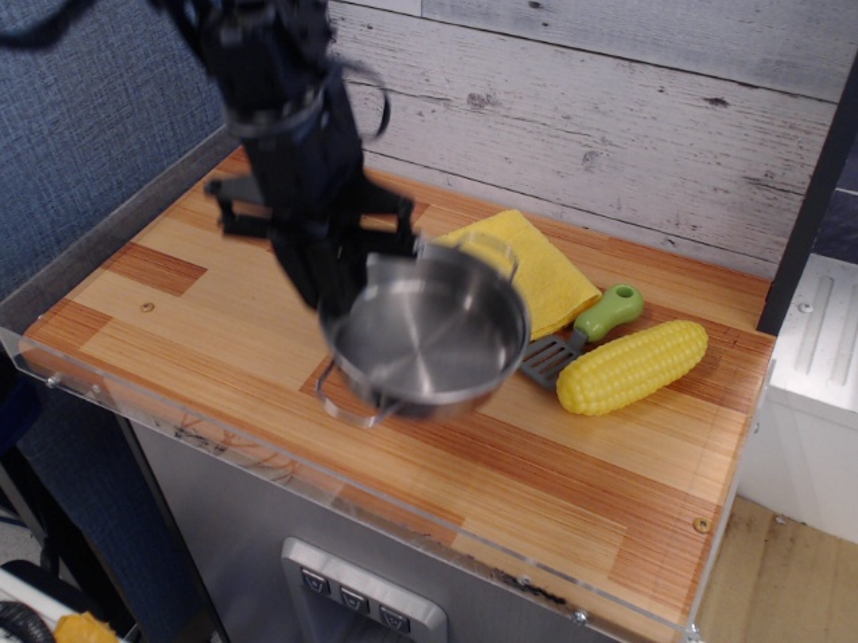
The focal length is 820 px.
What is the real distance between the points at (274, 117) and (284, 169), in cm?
2.5
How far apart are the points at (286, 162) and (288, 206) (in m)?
0.025
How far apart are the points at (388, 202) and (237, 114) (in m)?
0.069
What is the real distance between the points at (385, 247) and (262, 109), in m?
0.078
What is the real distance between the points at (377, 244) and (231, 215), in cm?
7.7
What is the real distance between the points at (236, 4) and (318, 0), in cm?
3.1
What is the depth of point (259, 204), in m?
0.356
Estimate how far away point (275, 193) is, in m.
0.346
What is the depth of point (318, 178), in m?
0.338
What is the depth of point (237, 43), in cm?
29.5
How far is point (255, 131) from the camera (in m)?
0.311
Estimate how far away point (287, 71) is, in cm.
30.5
